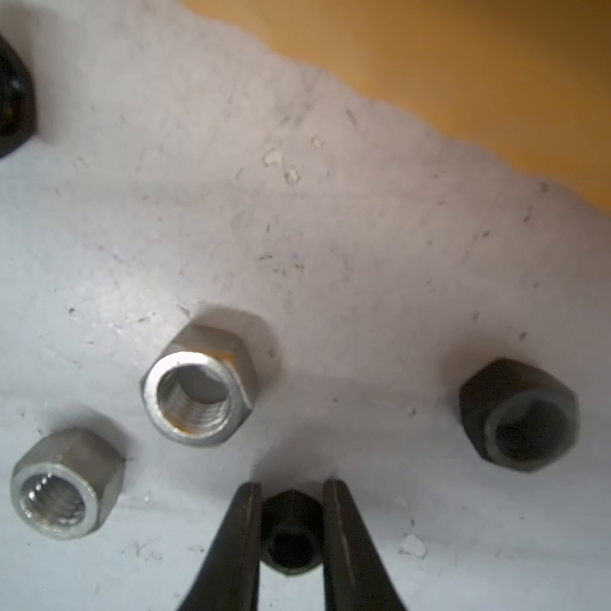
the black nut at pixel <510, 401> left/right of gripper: right
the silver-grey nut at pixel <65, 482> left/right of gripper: left
